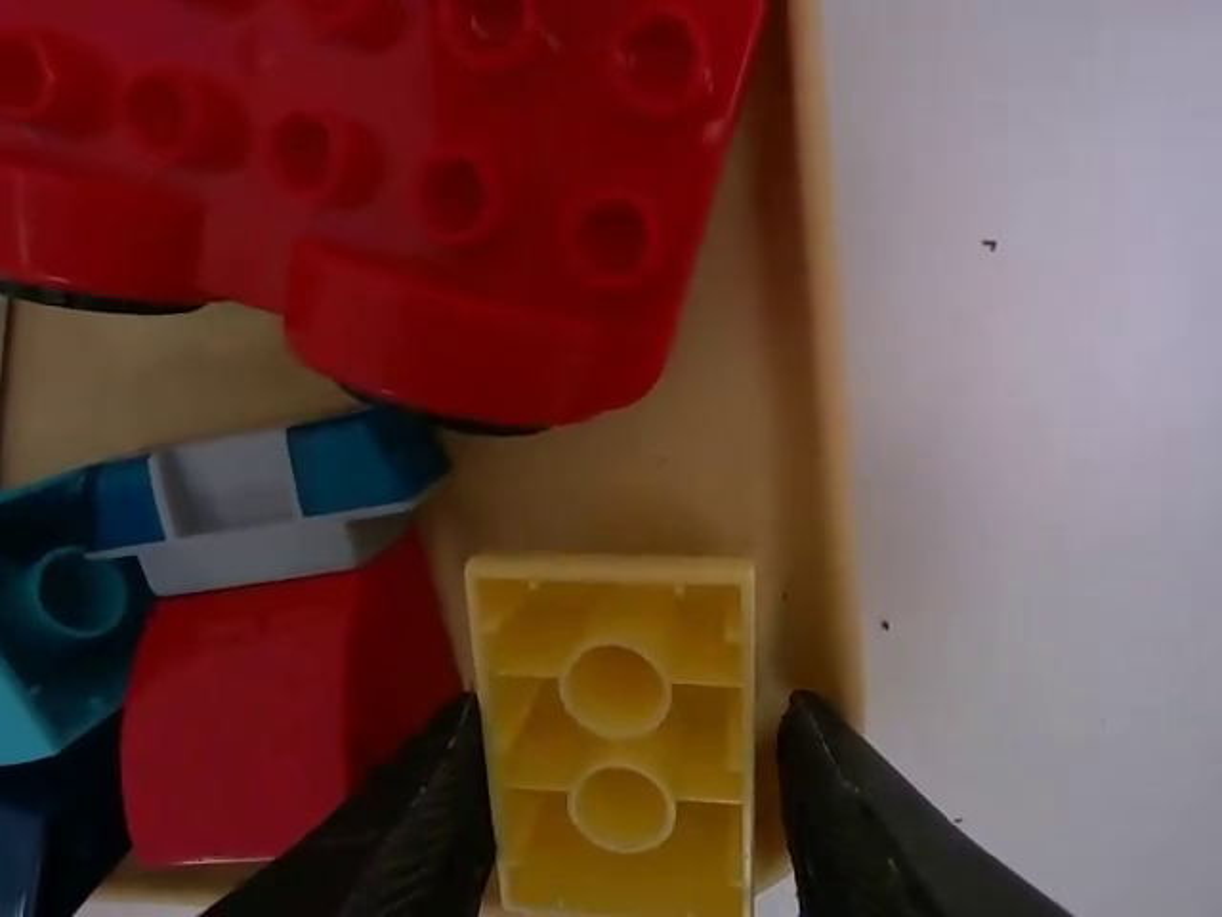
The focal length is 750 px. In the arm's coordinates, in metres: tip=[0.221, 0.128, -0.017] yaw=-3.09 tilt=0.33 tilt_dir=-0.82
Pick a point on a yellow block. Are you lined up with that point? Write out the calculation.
Yellow block: pixel (711, 717)
Spot straight below the gripper: (631, 736)
Offset right in the picture ≈ 0.010 m
Offset up in the picture ≈ 0.005 m
Picture right, in the arm's axes = (cos(yaw), sin(yaw)) = (cos(-3.09), sin(-3.09)) = (-0.999, -0.052)
Picture up, in the arm's axes = (-sin(yaw), cos(yaw)) = (0.052, -0.999)
Move = offset right × picture right + offset up × picture up = 0.010 × (-0.999, -0.052) + 0.005 × (0.052, -0.999) = (-0.010, -0.006) m
New position = tip + move = (0.221, 0.128) + (-0.010, -0.006) = (0.211, 0.122) m
Length of the move = √((-0.010)² + (-0.006)²) = 0.012 m
Lined up (within 0.02 m)? 0.012 < 0.02, so yes
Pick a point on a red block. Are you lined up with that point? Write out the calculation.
Red block: pixel (239, 709)
Spot straight below the gripper: (631, 736)
Offset right in the picture ≈ -0.045 m
Offset up in the picture ≈ 0.006 m
Picture right, in the arm's axes = (cos(yaw), sin(yaw)) = (cos(-3.09), sin(-3.09)) = (-0.999, -0.052)
Picture up, in the arm's axes = (-sin(yaw), cos(yaw)) = (0.052, -0.999)
Move = offset right × picture right + offset up × picture up = -0.045 × (-0.999, -0.052) + 0.006 × (0.052, -0.999) = (0.045, -0.004) m
New position = tip + move = (0.221, 0.128) + (0.045, -0.004) = (0.266, 0.124) m
Length of the move = √(0.045² + (-0.004)²) = 0.045 m
Lined up (within 0.02 m)? 0.045 ≥ 0.02, so no
